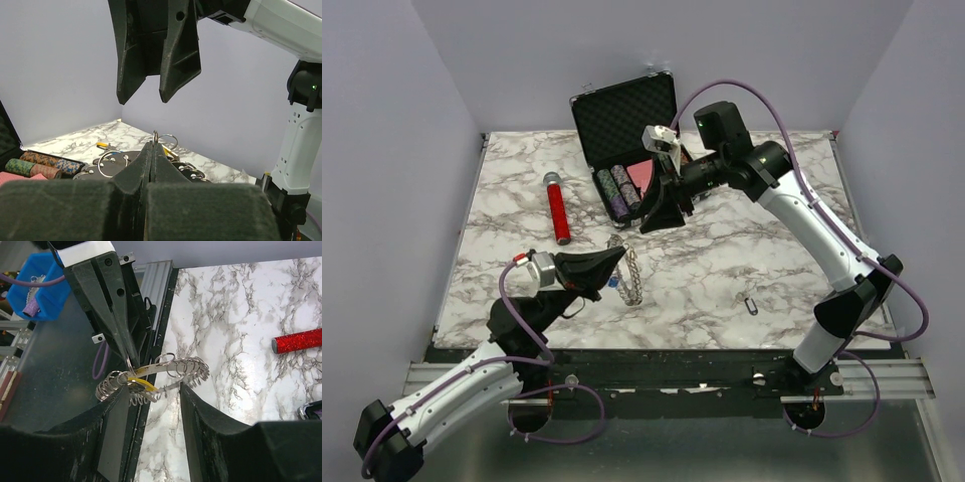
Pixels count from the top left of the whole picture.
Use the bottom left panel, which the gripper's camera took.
- Teleop check — nudging the hand 10 mm forward, would it still be short of the yellow-tagged key @ (144,383)? Reply YES or NO.
- YES
- In this wrist-cam shot, is the yellow-tagged key @ (144,383) right of the fingers? Reply YES or NO.
- NO
